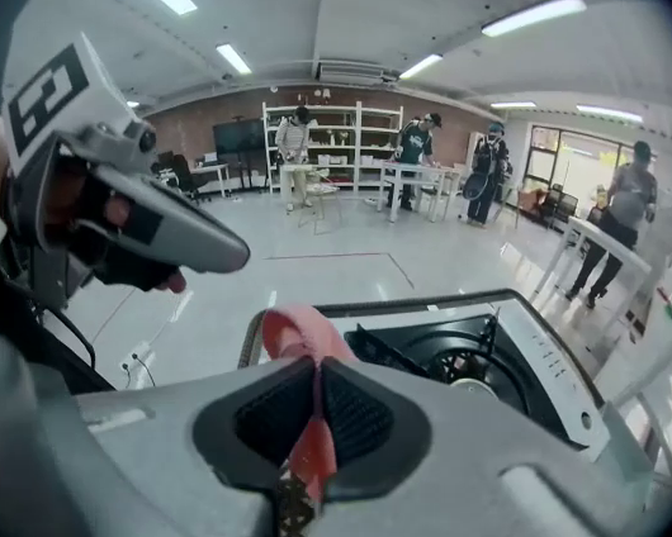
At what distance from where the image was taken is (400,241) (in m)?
2.13

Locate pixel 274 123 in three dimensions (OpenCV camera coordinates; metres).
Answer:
(-1.281, -3.135, 3.354)

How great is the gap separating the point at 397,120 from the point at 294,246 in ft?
13.23

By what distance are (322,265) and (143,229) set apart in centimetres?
160.4

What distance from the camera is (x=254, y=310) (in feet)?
3.89

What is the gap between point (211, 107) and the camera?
9.793 ft

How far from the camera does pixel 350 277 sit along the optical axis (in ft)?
5.03

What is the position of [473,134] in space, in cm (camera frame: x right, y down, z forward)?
(381.2, -356.6, 393.9)

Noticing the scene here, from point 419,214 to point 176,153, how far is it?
571.0 centimetres

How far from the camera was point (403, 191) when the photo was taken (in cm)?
314.2

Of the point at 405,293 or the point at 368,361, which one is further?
the point at 405,293

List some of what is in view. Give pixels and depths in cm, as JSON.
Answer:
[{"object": "pink cloth", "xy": [301, 342], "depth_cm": 11.1}]

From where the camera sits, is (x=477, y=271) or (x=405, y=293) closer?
(x=405, y=293)

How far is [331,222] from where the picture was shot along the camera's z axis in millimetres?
2529

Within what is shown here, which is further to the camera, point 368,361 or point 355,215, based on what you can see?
point 355,215

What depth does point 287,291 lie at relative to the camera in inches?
53.83

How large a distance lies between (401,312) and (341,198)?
356.9 centimetres

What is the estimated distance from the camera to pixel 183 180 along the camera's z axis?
3315 mm
